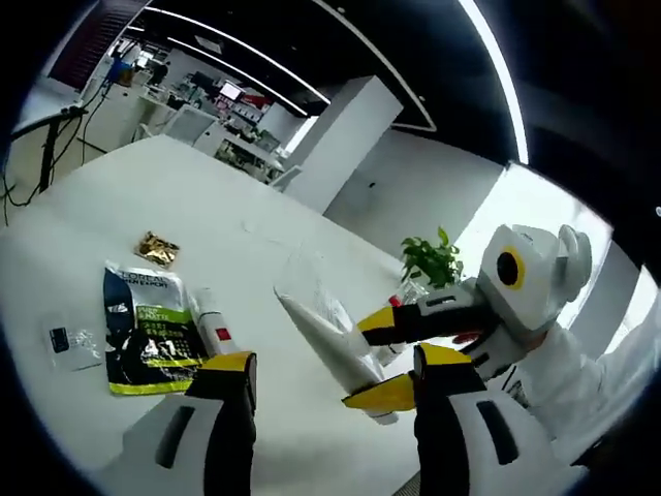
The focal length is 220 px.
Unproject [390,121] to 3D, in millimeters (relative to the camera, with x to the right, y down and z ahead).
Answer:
(872, -1968, 2915)

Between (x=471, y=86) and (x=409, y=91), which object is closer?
(x=471, y=86)

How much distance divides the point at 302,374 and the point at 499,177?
10.434 ft

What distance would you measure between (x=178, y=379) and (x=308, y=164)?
2982mm

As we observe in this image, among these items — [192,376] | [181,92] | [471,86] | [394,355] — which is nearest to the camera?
[192,376]

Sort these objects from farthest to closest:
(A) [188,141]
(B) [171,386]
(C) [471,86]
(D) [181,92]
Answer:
1. (D) [181,92]
2. (C) [471,86]
3. (A) [188,141]
4. (B) [171,386]

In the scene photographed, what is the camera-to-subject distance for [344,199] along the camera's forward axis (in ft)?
13.089

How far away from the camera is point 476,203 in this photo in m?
2.362

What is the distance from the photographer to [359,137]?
289.1 cm

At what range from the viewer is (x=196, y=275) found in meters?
0.273

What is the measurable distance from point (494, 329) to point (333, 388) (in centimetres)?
22.6

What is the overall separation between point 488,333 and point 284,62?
557.8cm

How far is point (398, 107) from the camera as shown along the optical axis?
2.825m

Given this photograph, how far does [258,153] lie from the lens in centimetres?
240.4

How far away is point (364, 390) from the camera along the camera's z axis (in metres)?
0.121

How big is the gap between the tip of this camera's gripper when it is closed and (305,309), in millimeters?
35

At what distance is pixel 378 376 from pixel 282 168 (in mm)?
2723

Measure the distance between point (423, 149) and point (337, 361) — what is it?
381.4 cm

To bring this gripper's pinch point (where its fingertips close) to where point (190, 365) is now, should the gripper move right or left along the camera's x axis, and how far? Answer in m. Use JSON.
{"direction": "left", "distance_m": 0.140}

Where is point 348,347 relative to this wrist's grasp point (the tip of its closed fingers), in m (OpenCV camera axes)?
(0.010, 0.005, -0.010)

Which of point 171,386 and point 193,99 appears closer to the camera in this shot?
point 171,386

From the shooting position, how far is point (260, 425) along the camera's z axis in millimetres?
155

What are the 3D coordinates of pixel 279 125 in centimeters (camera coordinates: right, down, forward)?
(-153.8, -341.2, 527.8)

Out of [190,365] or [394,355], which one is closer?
[190,365]

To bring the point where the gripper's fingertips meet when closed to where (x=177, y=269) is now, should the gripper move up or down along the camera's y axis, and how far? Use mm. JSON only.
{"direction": "up", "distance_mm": 21}

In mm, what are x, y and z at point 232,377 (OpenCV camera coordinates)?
(-43, 54, 73)

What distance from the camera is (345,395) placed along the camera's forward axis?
0.852ft
